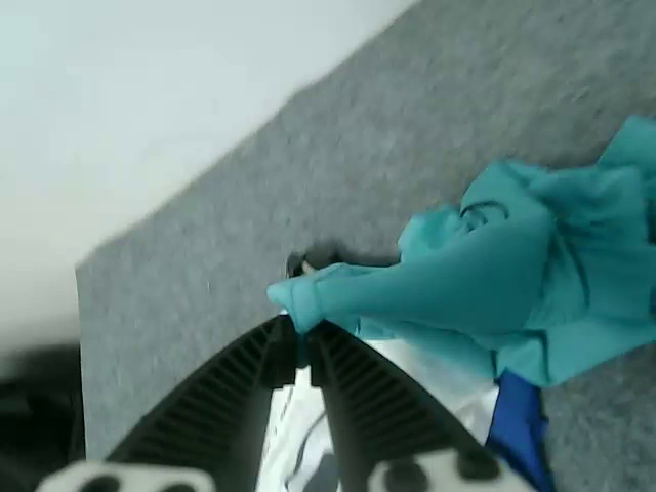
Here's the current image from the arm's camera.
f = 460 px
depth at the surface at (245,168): 48 cm
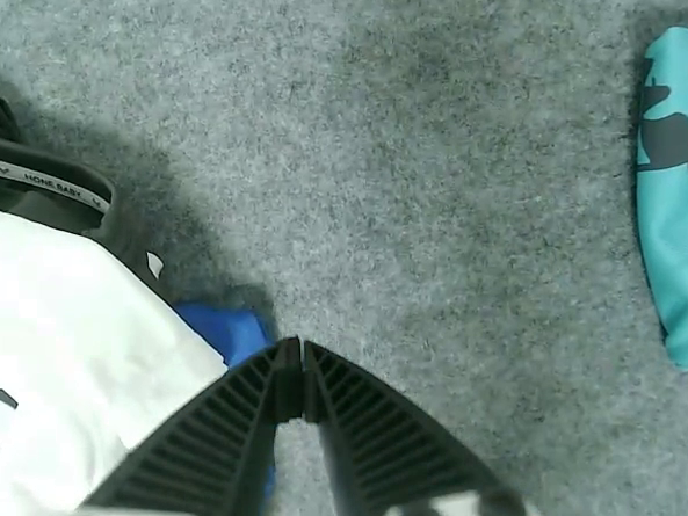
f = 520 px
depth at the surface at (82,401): 17 cm
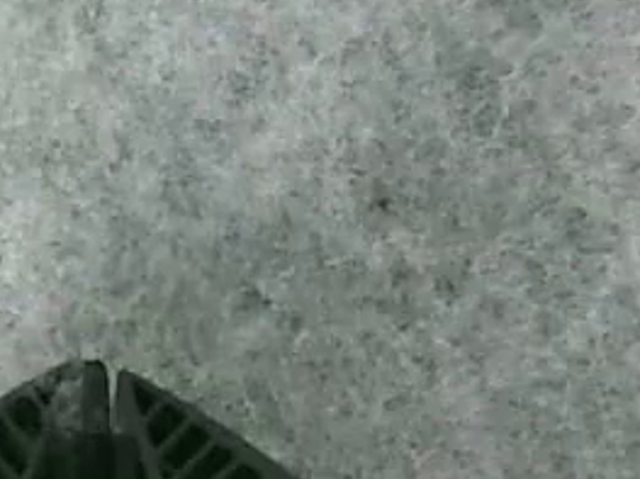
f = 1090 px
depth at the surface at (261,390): 14 cm
